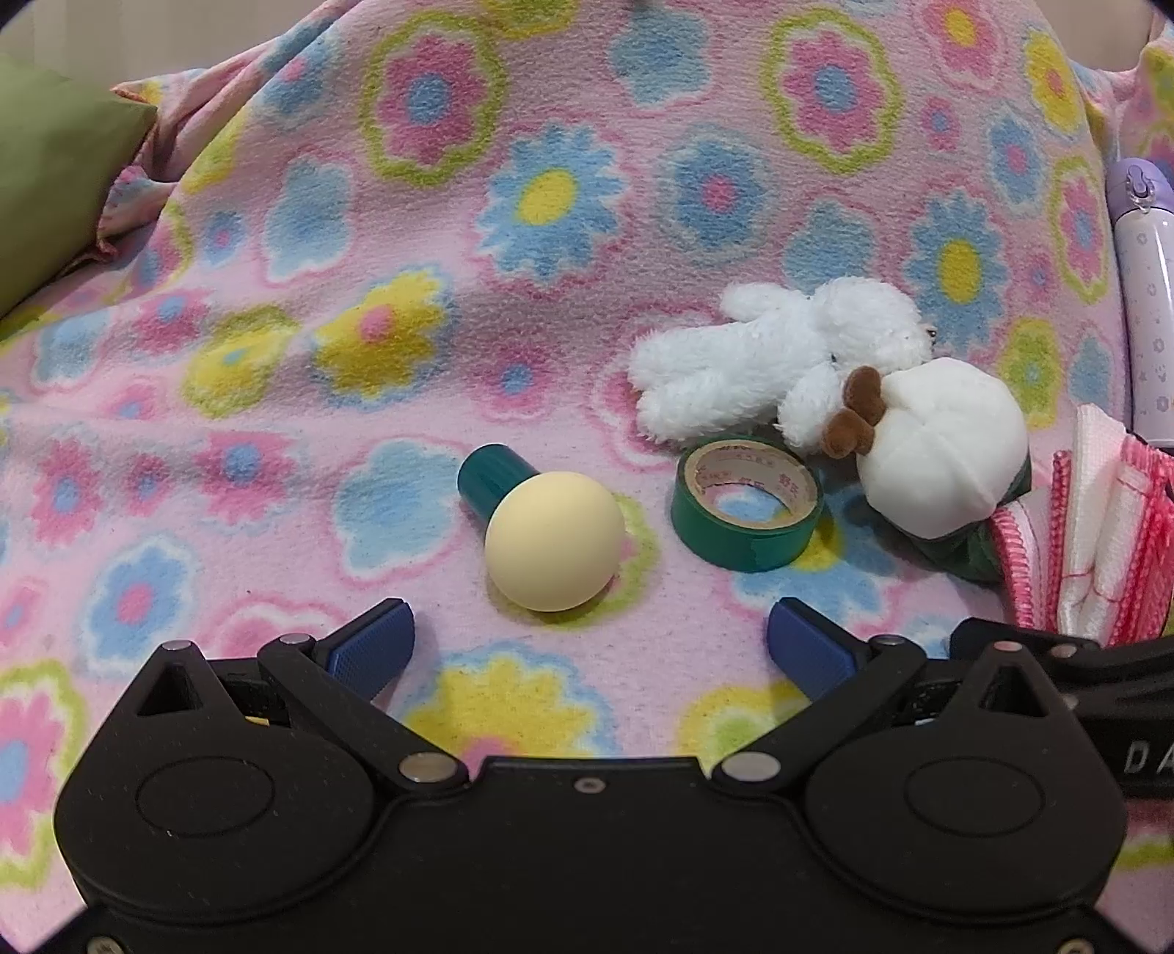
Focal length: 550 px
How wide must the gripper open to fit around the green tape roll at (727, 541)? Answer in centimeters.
roughly 4.5 centimeters
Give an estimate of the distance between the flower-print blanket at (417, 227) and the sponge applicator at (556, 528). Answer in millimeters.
approx 156 millimeters
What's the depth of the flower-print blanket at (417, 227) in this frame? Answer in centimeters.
The depth is 20.9 centimeters.
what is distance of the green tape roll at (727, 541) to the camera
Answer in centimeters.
That's 15.6 centimeters.
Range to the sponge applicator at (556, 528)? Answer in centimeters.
The camera is 13.4 centimeters from the sponge applicator at (556, 528).
